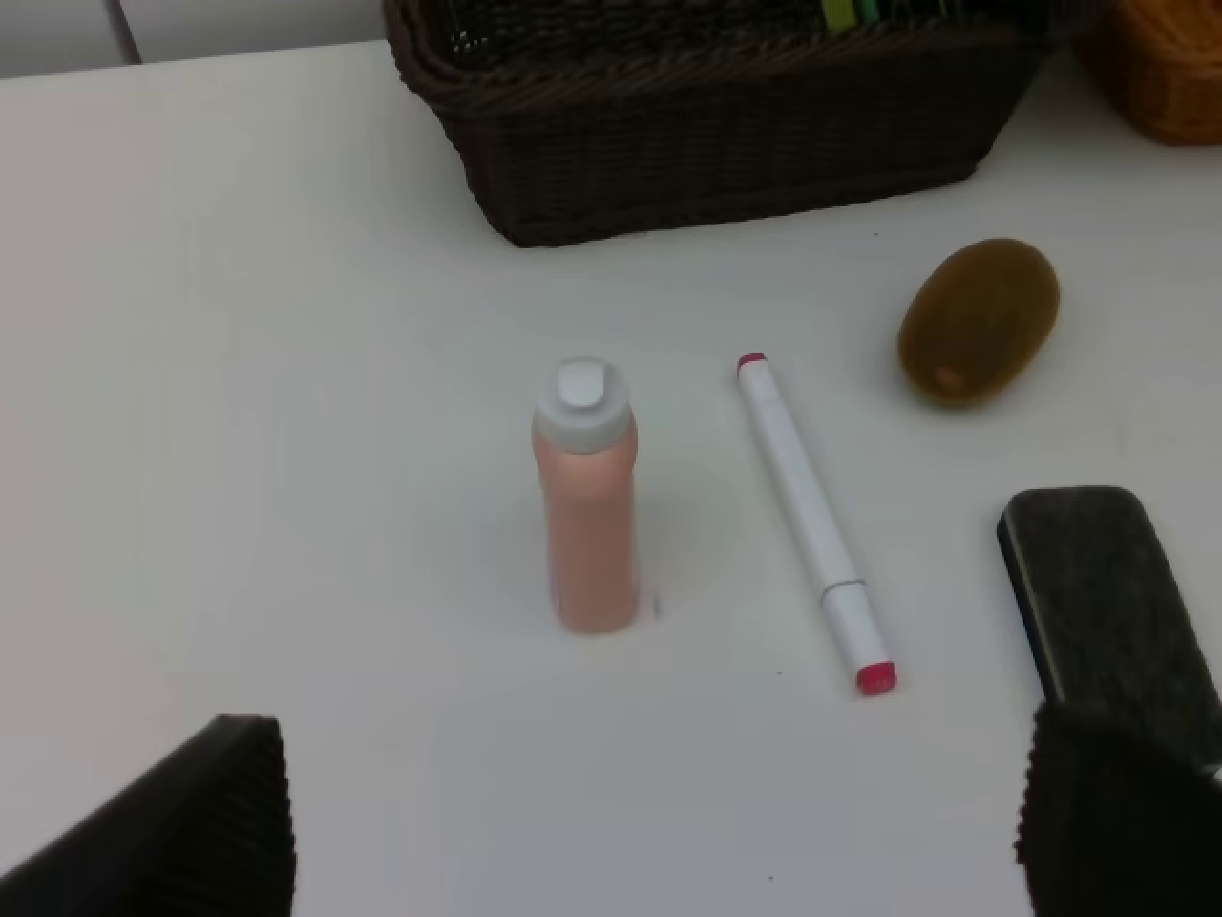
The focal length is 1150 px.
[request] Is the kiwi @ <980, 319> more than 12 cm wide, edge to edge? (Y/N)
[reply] N
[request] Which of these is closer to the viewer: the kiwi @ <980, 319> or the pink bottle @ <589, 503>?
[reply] The pink bottle is closest.
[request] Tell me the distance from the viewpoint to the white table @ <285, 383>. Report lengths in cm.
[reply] Around 50.5 cm.
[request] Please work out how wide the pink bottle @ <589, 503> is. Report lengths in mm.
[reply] Close to 29 mm.
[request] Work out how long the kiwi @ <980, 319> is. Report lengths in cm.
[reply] It comes to about 7.5 cm.
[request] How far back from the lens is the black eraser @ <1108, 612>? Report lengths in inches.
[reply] Roughly 16.2 in.
